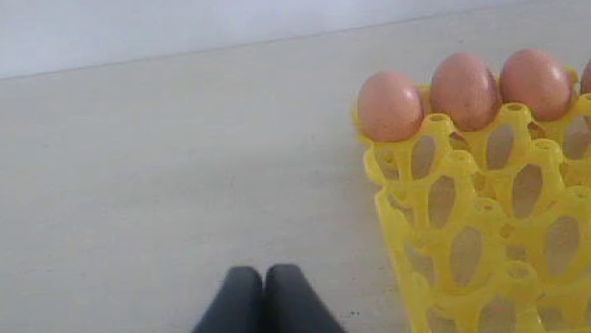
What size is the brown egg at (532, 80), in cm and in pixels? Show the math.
Real size ≈ 3.6 cm
Edges: (505, 65), (570, 102)
Apparent size = √((570 − 505)² + (102 − 65)²) = 75 px
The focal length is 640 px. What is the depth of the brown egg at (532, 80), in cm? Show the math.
Depth = focal length × real size / apparent size = 640 × 3.6 / 75 = 30.7 cm
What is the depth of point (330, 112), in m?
0.444
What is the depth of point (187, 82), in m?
0.508
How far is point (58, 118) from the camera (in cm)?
48.3
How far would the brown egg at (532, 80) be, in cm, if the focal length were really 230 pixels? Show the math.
Depth = focal length × real size / apparent size = 230 × 3.6 / 75 = 11.0 cm
